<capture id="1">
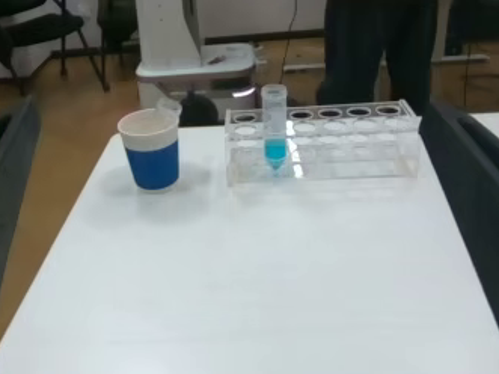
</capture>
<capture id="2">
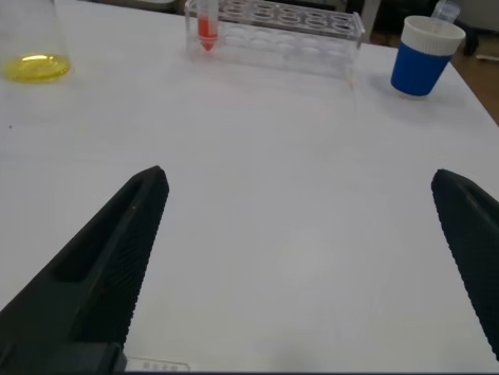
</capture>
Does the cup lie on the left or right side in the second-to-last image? left
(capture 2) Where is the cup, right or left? right
